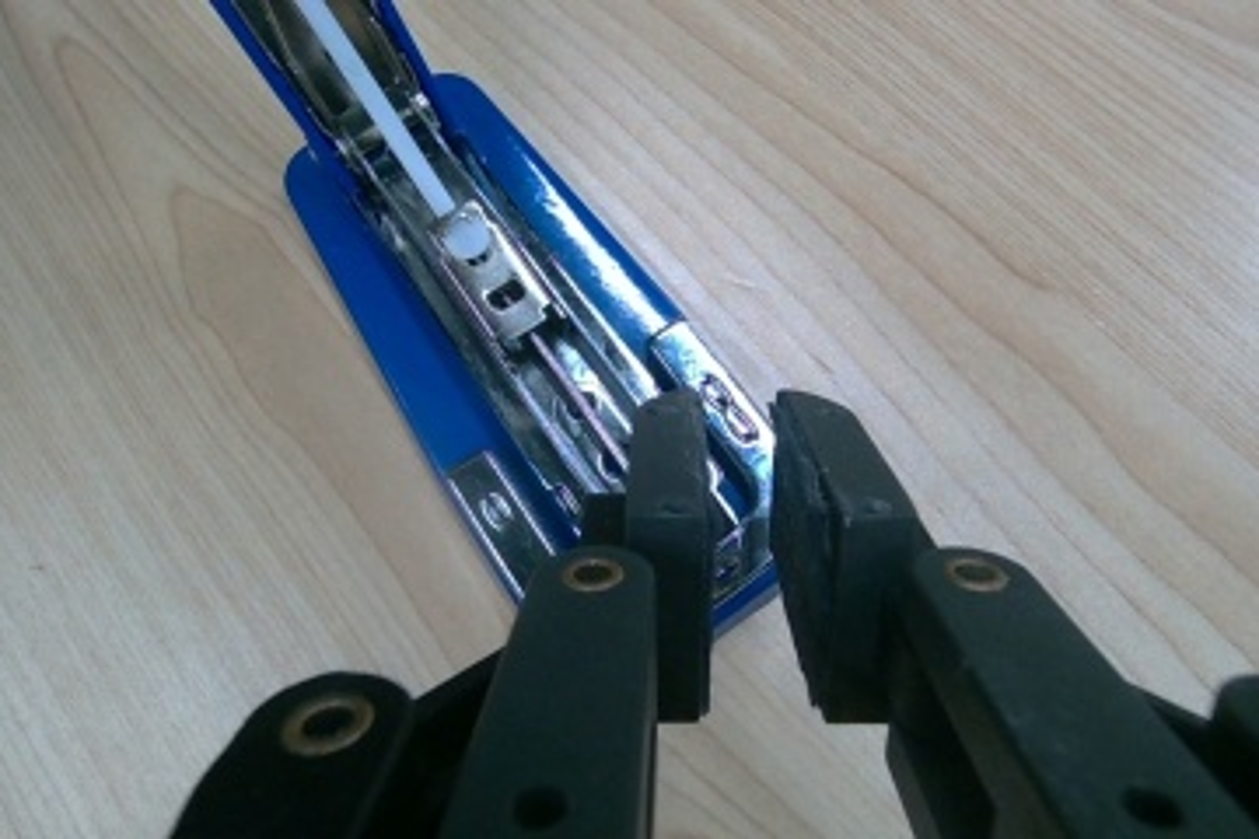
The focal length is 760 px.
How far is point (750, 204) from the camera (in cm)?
16.9
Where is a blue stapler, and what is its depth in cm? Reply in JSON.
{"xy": [526, 333], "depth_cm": 14.6}
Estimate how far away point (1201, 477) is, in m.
0.147
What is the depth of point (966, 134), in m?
0.173
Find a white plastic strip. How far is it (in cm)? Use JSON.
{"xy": [337, 43], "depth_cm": 12.0}
